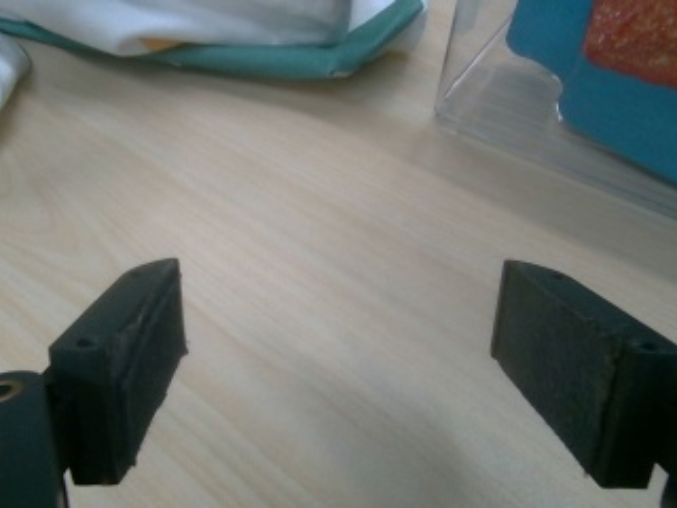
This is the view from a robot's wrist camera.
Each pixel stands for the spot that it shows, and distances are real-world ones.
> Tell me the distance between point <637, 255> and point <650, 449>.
~11 centimetres.
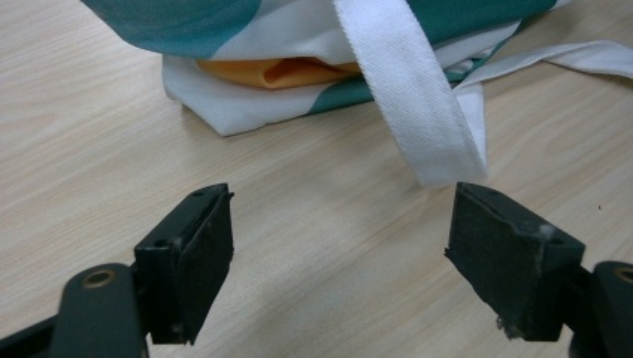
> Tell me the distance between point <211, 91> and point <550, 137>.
~19 centimetres.
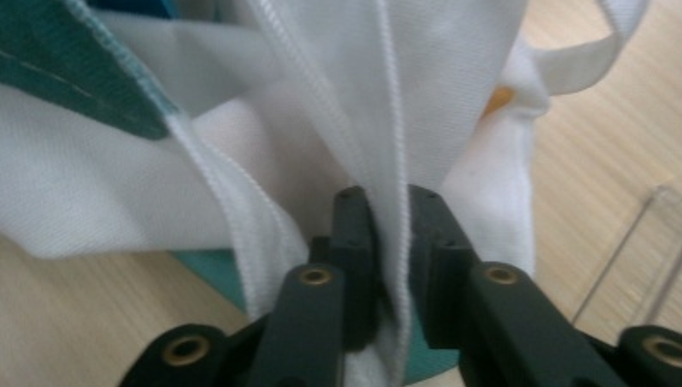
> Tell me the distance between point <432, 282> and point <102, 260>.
~10 centimetres.
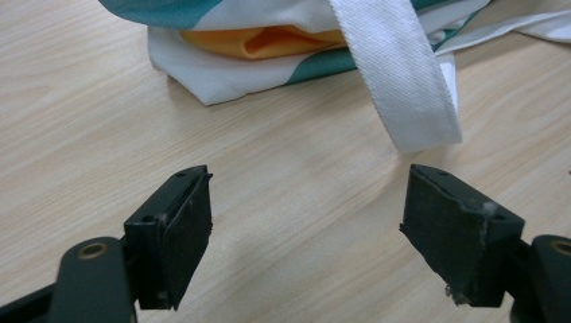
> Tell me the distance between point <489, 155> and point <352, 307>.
~11 centimetres.
